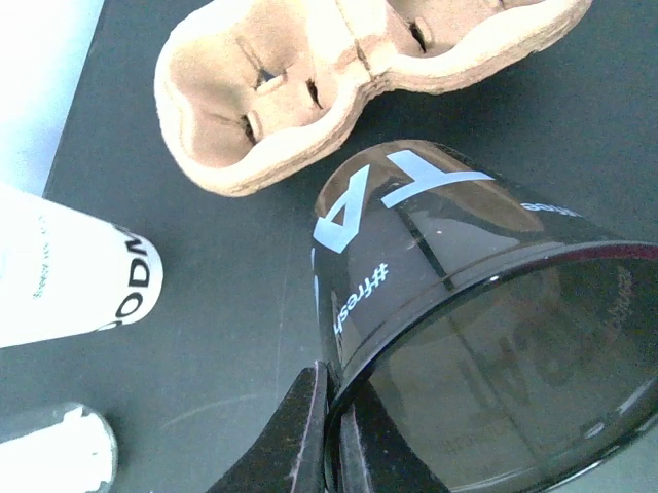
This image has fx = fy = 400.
Input: is the spot at 433,274 more distant from the lens than the spot at 205,223
A. No B. Yes
Output: A
Input: is the spot at 139,465 closer than 500 millimeters to the camera
A. No B. Yes
Output: B
Input: Could you tell me how far apart the spot at 479,472 and the spot at 291,136 really are?
A. 105 millimeters B. 213 millimeters C. 150 millimeters D. 74 millimeters
Output: C
Input: Answer this for the image: the spot at 232,363 closer to the camera than the spot at 479,472?
A. Yes B. No
Output: B
Input: Is the spot at 482,380 set back farther from the camera than the spot at 291,136?
A. No B. Yes
Output: A
Input: Please give distance of the spot at 482,380 from the spot at 232,363.
A. 158 millimeters B. 103 millimeters
Output: A
